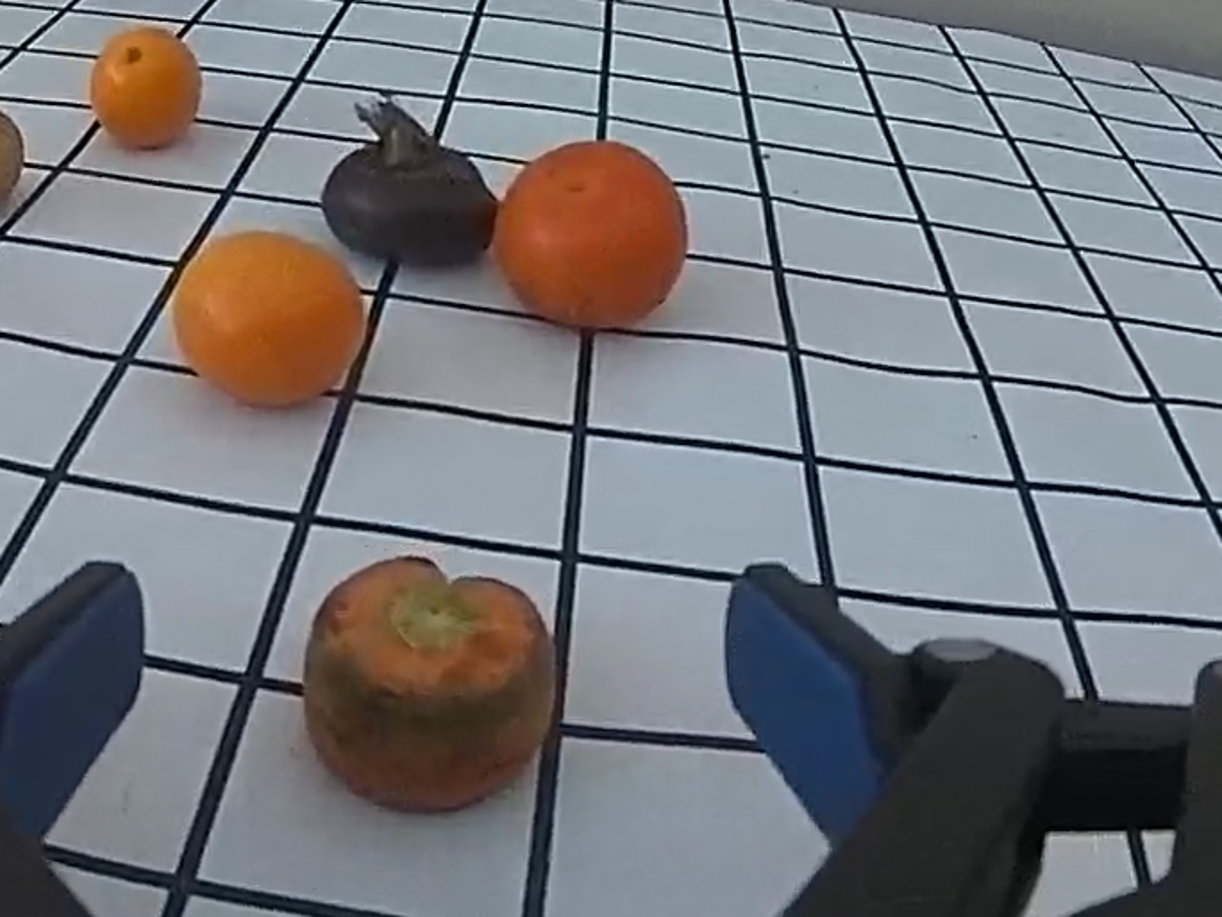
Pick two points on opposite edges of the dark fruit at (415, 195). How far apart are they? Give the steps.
True span ≈ 3.1 cm
Edges: (386, 259), (440, 144)
Apparent span = √((440 - 386)² + (259 - 144)²) = 127 px
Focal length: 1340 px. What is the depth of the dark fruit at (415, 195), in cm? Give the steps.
Depth = focal length × true span / apparent span = 1340 × 3.1 / 127 = 32.7 cm
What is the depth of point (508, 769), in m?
0.182
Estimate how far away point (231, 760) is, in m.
0.187
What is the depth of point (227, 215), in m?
0.334
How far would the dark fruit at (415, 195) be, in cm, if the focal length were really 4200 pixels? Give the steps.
Depth = focal length × true span / apparent span = 4200 × 3.1 / 127 = 102.5 cm
